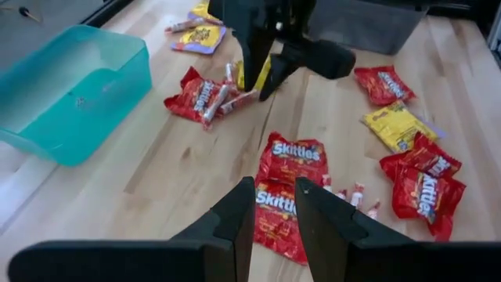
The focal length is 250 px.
If we keep only the pixel columns to the right of the yellow packet at pixel (392, 121)'s center, is the shiny red packet at pixel (293, 160)'s center kept? Answer in JSON. -> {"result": "no"}
If I tell a helper to swap the yellow packet at pixel (392, 121) with the shiny red packet at pixel (293, 160), in which direction would they carry the shiny red packet at pixel (293, 160) across the image, right or left? Answer in JSON. -> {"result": "right"}
